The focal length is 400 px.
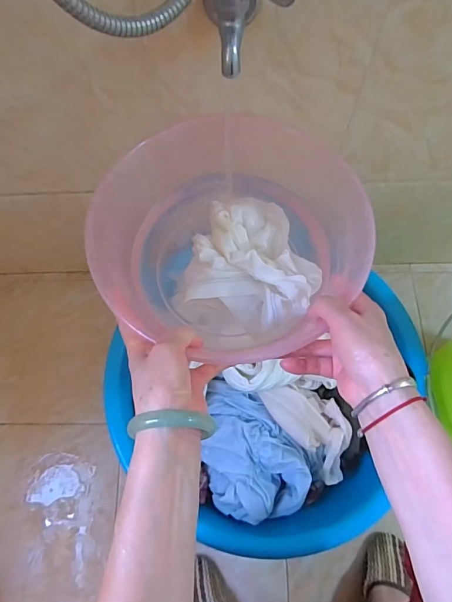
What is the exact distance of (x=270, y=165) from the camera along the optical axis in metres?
0.508

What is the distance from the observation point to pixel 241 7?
1.061ft

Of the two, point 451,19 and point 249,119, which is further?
point 249,119

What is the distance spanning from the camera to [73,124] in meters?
0.491

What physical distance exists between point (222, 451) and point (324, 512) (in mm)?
184

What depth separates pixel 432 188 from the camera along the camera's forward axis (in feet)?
2.019

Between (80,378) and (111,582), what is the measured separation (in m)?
0.582

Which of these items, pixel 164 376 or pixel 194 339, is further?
pixel 194 339

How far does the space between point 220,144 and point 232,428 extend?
387 mm

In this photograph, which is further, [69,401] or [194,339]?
[69,401]

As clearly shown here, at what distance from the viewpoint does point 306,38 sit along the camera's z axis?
38.6 cm

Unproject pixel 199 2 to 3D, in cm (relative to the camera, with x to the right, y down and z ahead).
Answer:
(-2.3, -26.5, 35.9)

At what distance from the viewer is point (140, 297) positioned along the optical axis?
17.91 inches

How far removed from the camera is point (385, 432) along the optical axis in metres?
0.300

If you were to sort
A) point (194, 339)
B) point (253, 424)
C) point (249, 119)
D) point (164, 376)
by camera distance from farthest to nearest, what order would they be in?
point (253, 424), point (249, 119), point (194, 339), point (164, 376)

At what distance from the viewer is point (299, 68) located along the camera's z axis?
0.418 metres

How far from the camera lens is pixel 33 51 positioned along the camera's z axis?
1.291 feet

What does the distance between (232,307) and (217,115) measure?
0.740 feet

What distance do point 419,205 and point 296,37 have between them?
14.82 inches

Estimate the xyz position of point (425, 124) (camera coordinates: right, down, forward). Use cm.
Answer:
(24.5, -21.6, 49.5)

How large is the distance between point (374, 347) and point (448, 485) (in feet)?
0.338

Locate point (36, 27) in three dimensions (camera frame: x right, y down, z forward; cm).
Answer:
(-17.4, -25.0, 37.0)

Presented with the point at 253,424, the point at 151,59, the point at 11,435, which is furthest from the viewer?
the point at 11,435
